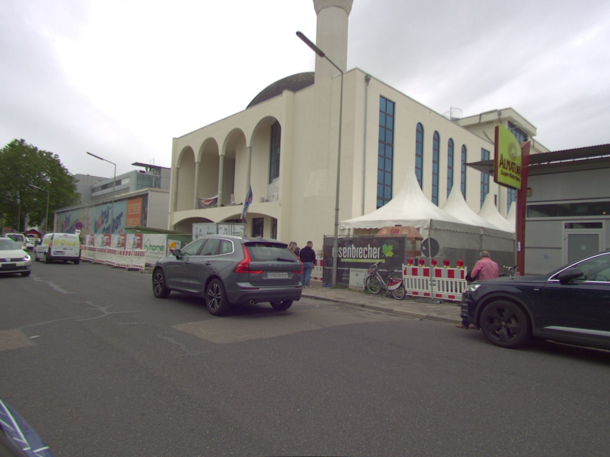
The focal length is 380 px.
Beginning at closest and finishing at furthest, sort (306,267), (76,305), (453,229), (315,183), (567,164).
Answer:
1. (306,267)
2. (76,305)
3. (567,164)
4. (453,229)
5. (315,183)

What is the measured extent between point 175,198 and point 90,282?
2614 centimetres

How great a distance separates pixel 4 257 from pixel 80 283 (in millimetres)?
3816

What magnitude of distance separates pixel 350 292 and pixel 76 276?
1089cm

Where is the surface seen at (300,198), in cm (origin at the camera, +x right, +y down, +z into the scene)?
(-29, -194, 2498)

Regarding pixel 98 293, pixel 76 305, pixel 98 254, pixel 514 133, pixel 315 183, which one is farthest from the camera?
pixel 98 254

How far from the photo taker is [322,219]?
22717mm

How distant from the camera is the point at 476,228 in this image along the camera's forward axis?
18.8 m

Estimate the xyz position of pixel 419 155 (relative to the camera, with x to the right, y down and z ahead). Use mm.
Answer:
(8203, -5115, 27064)

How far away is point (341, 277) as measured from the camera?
14327mm

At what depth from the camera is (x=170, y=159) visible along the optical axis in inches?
1509

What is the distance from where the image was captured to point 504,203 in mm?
36612

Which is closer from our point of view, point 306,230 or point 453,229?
point 453,229

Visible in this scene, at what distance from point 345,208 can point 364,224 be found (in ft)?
12.9

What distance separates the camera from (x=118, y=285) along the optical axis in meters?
12.4

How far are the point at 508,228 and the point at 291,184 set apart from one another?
563 inches

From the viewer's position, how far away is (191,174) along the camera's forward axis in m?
39.5

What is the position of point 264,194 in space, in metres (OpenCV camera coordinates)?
(-3.19, -2.66, 30.39)

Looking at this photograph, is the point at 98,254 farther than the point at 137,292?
Yes

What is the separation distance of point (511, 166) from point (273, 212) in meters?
17.1

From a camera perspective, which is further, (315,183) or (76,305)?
(315,183)

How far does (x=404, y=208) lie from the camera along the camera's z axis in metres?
17.7

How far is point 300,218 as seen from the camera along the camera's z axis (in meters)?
24.9
